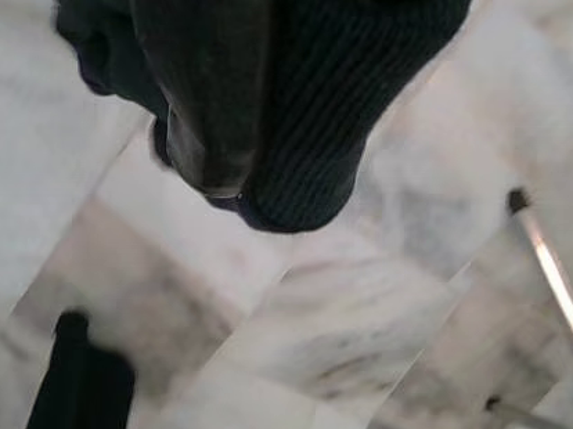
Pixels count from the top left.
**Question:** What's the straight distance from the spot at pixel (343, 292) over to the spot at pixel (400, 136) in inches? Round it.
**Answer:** Roughly 10 in.

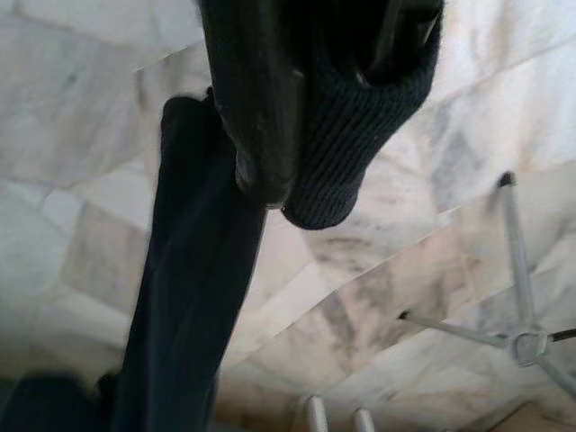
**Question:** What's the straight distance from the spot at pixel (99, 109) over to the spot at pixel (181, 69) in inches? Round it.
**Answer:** Roughly 7 in.

